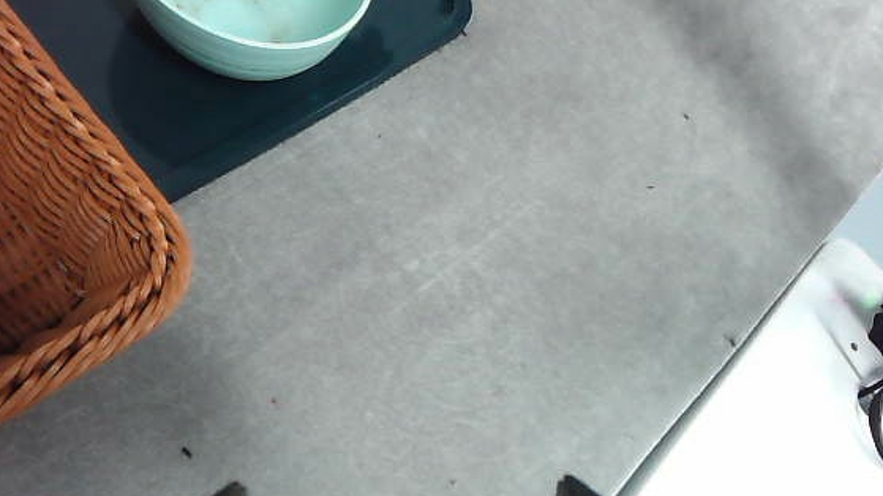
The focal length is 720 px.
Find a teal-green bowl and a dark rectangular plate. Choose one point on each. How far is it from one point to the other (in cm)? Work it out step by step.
Teal-green bowl: at (248, 2), depth ≈ 39.3 cm
Dark rectangular plate: at (206, 106), depth ≈ 36.2 cm
Gap across the image ≈ 6.8 cm
Depth gap = 39.3 - 36.2 = 3.1 cm
Total distance = √(gap across the image² + depth gap²) = √(6.8² + 3.1²) = 7.5 cm
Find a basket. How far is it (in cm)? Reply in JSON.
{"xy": [16, 264], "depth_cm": 29.7}
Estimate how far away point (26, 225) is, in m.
0.303
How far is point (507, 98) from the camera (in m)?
0.438
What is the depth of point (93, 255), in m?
0.290
